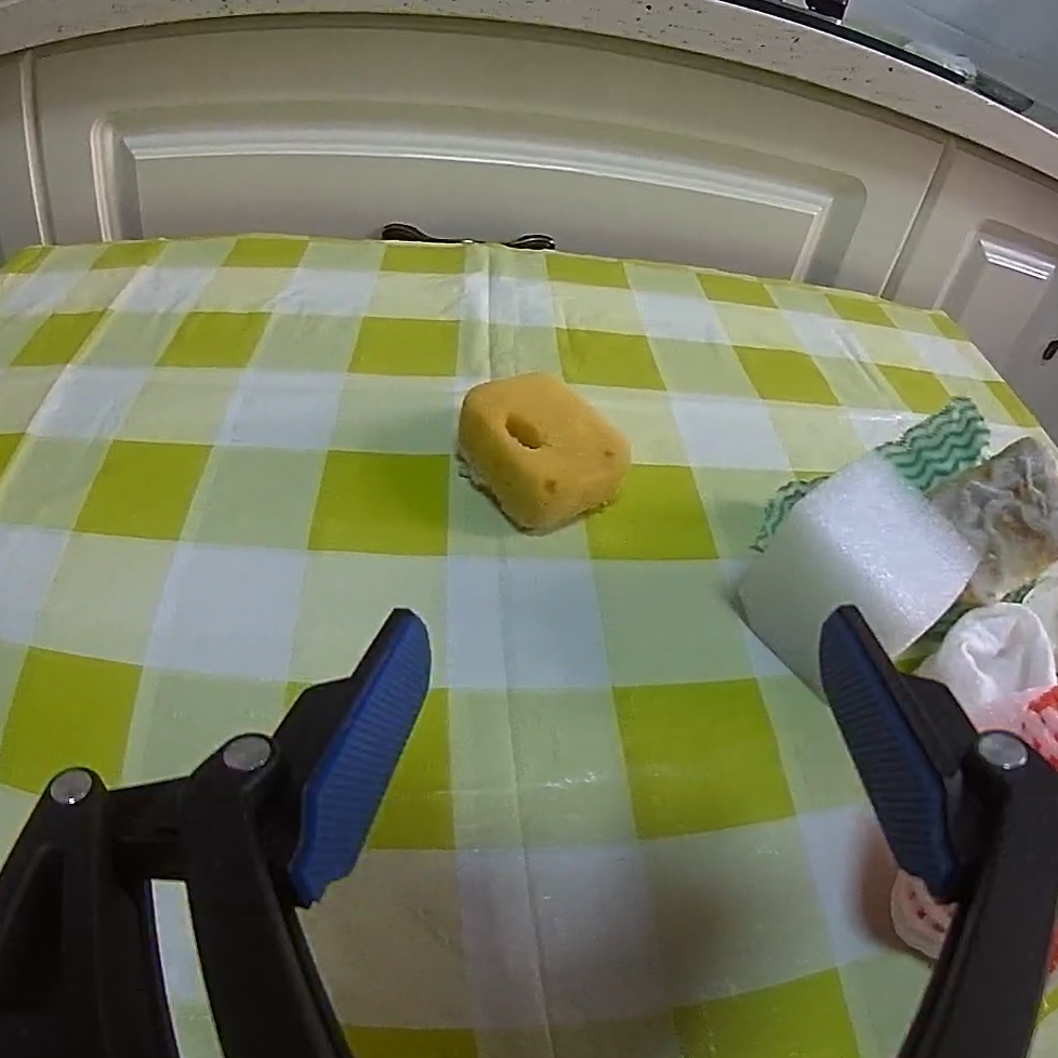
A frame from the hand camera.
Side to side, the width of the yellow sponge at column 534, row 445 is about 7.3 centimetres.
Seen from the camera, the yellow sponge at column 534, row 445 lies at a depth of 27.4 centimetres.
